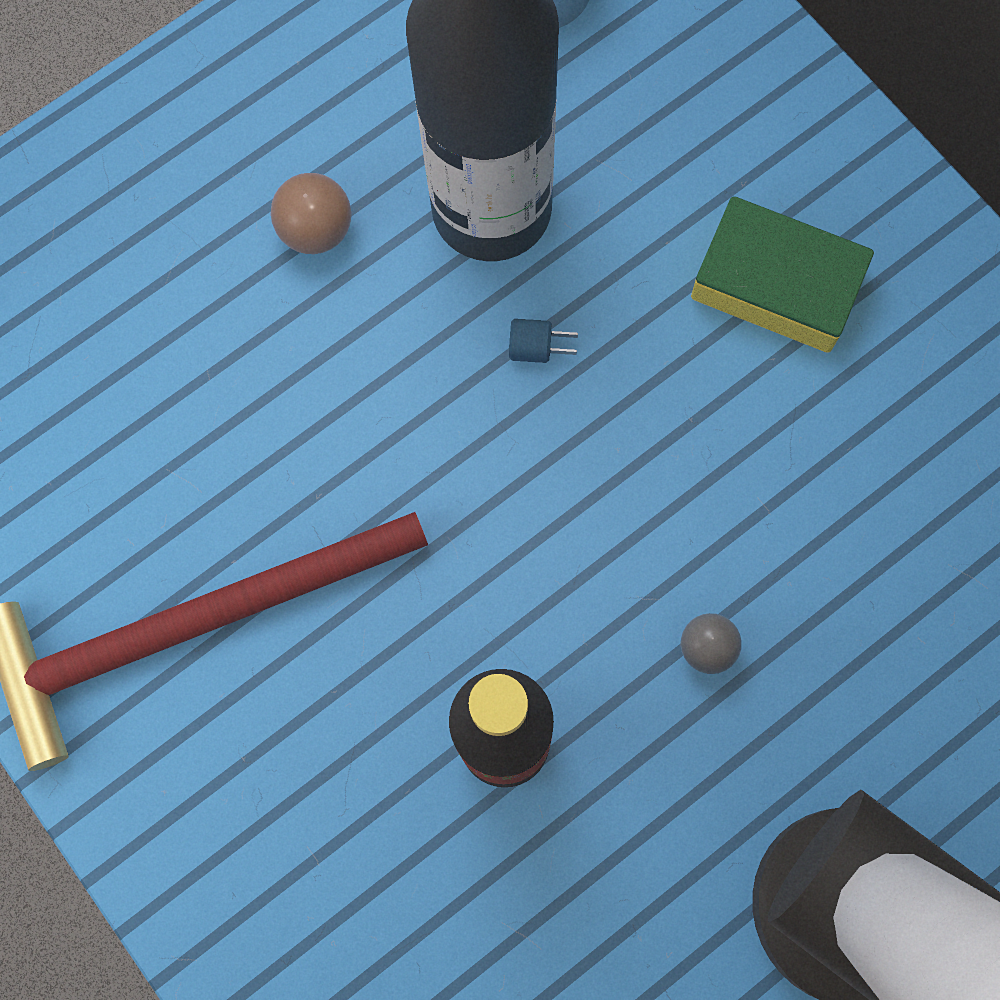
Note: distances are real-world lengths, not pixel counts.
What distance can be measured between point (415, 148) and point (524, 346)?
184 mm

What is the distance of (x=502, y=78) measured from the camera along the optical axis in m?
0.815

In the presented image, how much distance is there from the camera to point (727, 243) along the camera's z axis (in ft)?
3.302

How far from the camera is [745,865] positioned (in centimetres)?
94.0

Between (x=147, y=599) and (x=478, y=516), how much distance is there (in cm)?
23.3

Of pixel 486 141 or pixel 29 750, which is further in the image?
pixel 29 750

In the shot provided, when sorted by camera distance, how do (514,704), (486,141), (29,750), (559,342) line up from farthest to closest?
(559,342)
(29,750)
(486,141)
(514,704)

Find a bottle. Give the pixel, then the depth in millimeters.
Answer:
(502, 727), 735 millimeters

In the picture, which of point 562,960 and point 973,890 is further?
point 562,960

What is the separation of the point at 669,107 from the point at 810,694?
44.1 centimetres

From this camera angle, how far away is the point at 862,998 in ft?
2.906

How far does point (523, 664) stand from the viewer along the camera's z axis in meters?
0.975

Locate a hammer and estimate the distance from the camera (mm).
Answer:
(171, 630), 960 mm

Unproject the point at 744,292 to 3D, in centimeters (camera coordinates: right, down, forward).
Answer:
(16.8, -14.3, 99.7)

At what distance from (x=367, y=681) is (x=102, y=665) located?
17.5 centimetres

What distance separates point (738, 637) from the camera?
0.946 metres

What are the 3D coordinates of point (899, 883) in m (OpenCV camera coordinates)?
(0.191, 0.183, 0.694)

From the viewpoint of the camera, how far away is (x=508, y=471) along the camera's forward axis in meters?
1.008

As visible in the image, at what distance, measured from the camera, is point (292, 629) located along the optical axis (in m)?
0.983
